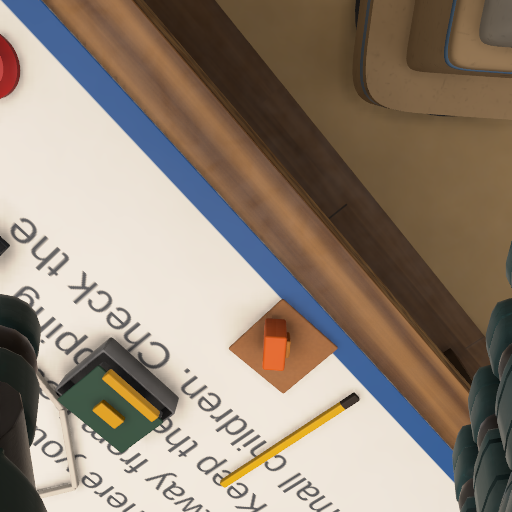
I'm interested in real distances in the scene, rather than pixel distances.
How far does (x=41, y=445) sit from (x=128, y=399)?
7.94 inches

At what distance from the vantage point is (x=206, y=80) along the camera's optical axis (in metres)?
0.486

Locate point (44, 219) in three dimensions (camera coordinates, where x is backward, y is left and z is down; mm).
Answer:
(-506, 236, -41)

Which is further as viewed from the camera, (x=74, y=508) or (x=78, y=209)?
(x=74, y=508)

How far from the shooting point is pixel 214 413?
1.947 ft

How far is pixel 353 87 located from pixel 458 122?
299mm

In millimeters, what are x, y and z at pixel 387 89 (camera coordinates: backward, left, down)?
(-1013, -293, -371)

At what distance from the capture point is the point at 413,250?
4.440 ft

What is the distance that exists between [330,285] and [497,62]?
19.97 inches

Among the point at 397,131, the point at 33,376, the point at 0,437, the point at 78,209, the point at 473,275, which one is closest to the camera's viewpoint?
the point at 0,437

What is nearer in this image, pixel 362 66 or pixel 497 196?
pixel 362 66

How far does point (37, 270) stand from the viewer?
529 mm

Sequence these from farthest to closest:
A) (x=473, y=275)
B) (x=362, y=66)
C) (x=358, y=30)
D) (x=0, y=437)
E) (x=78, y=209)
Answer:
1. (x=473, y=275)
2. (x=358, y=30)
3. (x=362, y=66)
4. (x=78, y=209)
5. (x=0, y=437)

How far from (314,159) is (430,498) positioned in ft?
2.895

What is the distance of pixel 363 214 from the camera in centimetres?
131.9

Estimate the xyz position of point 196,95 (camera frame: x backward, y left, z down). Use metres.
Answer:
(-0.460, 0.060, -0.163)

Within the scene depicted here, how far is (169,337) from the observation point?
55.5 cm

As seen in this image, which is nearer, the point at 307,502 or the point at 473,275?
the point at 307,502

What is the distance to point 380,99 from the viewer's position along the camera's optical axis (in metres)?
1.021

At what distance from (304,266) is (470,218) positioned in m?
0.972

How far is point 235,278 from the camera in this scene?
1.719 ft

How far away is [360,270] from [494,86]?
2.434 feet

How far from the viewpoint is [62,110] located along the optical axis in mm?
464
